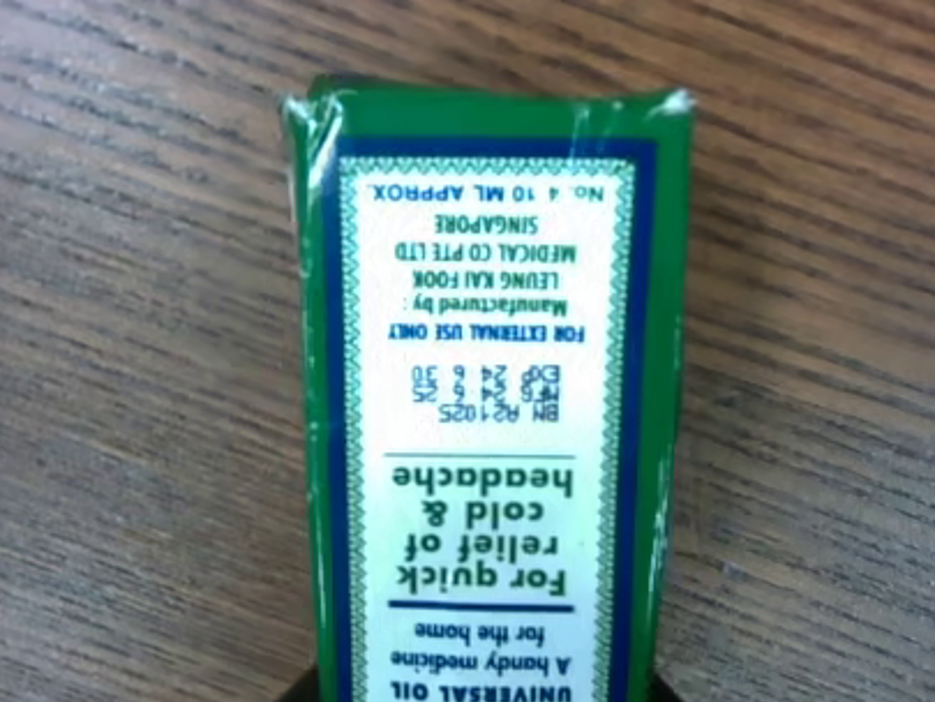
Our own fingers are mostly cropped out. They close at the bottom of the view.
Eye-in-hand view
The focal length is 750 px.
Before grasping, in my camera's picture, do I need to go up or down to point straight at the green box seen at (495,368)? up
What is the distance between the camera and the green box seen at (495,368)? roughly 6.1 cm
